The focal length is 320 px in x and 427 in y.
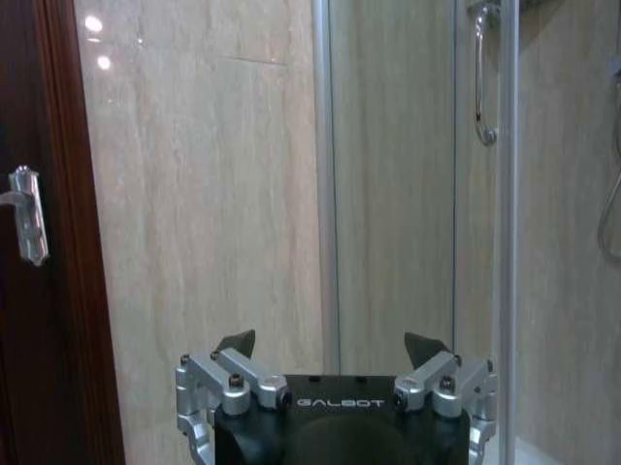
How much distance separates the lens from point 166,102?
63.6 cm

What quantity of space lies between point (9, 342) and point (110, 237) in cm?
25.0

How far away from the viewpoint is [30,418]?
0.629 metres

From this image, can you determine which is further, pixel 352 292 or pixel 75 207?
pixel 352 292

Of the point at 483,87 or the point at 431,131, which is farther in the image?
the point at 431,131

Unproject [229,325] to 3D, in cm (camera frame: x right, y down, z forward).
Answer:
(-20.1, 15.7, 72.6)

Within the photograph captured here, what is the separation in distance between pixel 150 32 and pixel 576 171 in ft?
4.138

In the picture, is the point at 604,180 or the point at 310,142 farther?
the point at 604,180

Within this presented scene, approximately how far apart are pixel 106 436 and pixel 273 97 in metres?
0.631

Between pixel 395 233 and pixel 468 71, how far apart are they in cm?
25.5

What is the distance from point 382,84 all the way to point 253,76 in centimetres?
29.1

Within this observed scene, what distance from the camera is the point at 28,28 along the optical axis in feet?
1.775

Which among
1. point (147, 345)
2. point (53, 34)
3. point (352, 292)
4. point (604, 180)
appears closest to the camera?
point (53, 34)

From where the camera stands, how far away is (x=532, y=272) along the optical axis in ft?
3.818

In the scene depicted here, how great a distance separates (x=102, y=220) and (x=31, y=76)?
0.718 ft

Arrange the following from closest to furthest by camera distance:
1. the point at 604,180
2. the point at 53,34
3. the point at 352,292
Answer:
the point at 53,34 → the point at 352,292 → the point at 604,180

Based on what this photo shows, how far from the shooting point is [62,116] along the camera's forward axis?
1.776ft

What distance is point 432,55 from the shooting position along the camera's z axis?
1.777ft

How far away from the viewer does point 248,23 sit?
711 millimetres

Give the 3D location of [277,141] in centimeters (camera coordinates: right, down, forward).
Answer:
(-9.4, -16.6, 76.2)

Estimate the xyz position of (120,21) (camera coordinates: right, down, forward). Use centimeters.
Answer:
(-36.7, -29.7, 58.9)

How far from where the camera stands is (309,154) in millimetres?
807

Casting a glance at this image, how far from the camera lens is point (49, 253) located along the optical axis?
2.041 feet
